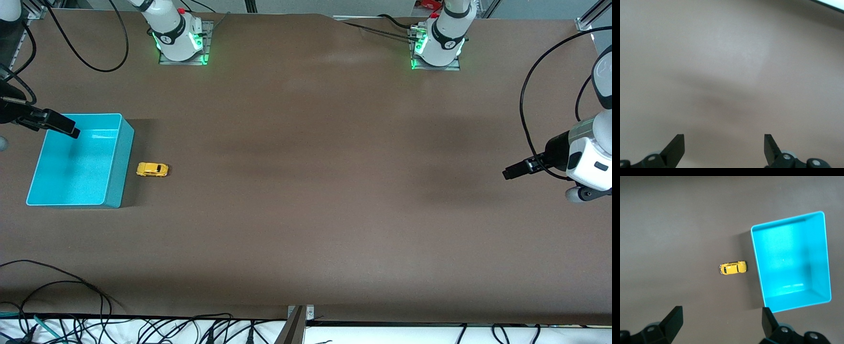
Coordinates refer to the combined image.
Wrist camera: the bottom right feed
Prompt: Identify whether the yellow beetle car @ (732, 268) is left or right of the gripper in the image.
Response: Right

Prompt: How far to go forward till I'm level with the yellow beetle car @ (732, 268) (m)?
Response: Roughly 0.37 m

